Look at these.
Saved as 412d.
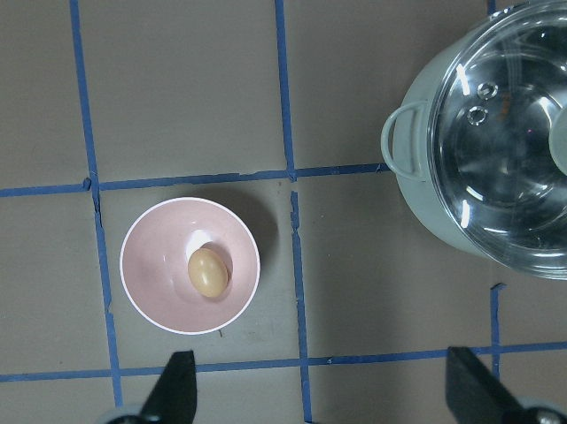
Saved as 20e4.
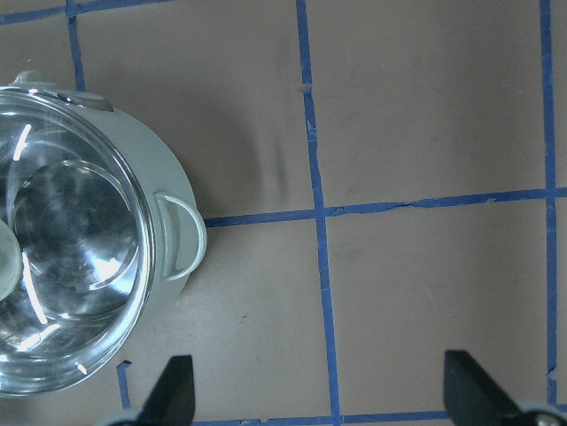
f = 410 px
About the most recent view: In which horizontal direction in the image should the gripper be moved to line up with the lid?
left

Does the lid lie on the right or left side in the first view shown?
right

